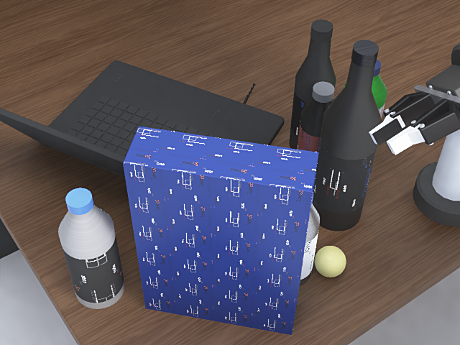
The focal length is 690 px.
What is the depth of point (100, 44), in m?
1.299
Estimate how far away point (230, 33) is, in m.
1.327
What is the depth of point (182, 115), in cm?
115.1
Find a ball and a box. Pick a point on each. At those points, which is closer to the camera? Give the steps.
Ball: at (330, 261), depth: about 92.0 cm
Box: at (220, 226), depth: about 75.0 cm
Depths: 75.0 < 92.0
Closer: box
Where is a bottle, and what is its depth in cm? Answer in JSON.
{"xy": [348, 144], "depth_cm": 87.3}
